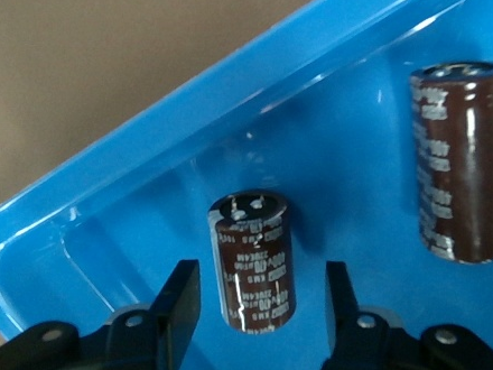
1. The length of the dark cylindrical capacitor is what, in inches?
2.0
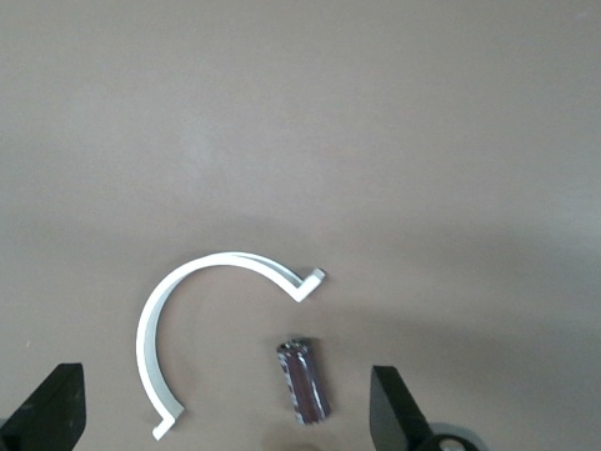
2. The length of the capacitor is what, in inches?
2.6
